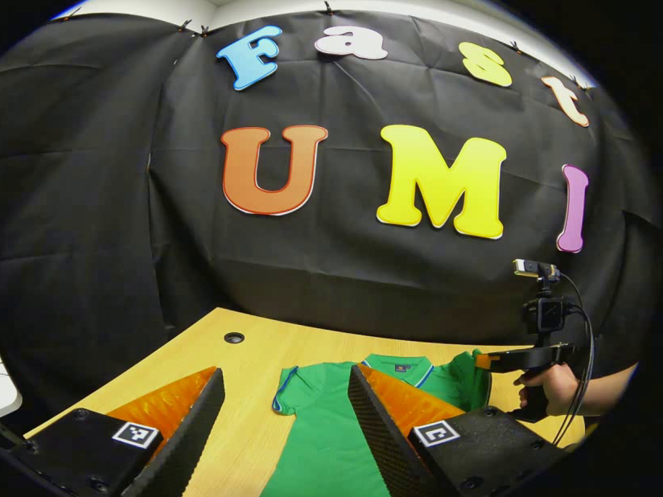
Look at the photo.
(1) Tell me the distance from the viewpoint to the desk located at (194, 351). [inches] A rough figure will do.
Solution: 19
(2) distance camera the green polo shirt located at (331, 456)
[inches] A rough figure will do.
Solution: 10
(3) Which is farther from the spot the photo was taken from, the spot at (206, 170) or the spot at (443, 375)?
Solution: spot at (206, 170)
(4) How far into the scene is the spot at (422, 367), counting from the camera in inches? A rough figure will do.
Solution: 20
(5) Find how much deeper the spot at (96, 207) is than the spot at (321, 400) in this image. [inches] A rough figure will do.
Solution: 3
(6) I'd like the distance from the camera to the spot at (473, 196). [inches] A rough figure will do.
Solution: 23
